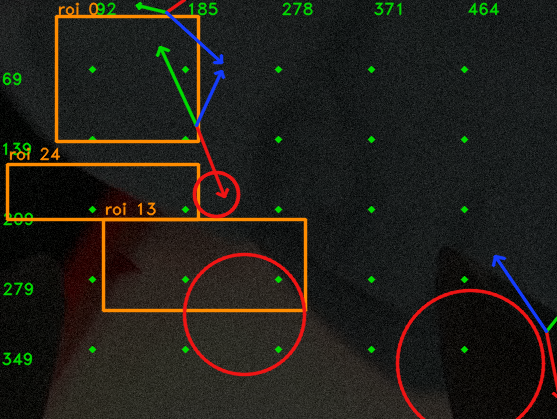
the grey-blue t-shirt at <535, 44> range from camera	0.374 m
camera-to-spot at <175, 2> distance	0.331 m
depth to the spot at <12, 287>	0.120 m
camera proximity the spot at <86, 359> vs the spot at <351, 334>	the spot at <351, 334>
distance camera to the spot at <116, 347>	0.472 m
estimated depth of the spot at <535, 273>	0.377 m
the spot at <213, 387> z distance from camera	0.448 m
